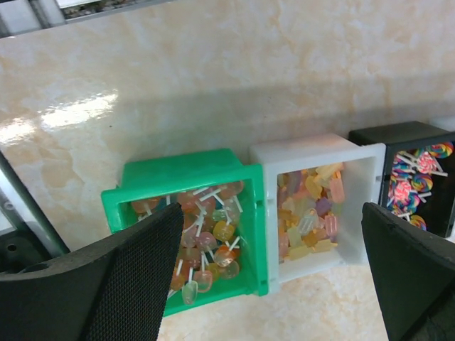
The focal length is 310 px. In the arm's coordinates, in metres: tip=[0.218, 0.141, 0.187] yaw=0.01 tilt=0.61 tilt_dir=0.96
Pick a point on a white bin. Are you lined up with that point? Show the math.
White bin: at (288, 155)
Where the gripper would land, going straight down: (204, 128)
Gap right in the picture ≈ 0.065 m
Gap up in the picture ≈ -0.019 m
Picture right, in the arm's axes = (cos(yaw), sin(yaw)) = (cos(0.01), sin(0.01)) = (1.000, 0.010)
Picture up, in the arm's axes = (-sin(yaw), cos(yaw)) = (-0.010, 1.000)
Move = gap right × picture right + gap up × picture up = 0.065 × (1.000, 0.010) + (-0.019) × (-0.010, 1.000) = (0.065, -0.018) m
Target = tip + move = (0.218, 0.141) + (0.065, -0.018) = (0.283, 0.123) m
Distance to move = √(0.065² + (-0.018)²) = 0.067 m
Lined up (within 0.02 m)? 0.067 ≥ 0.02, so no
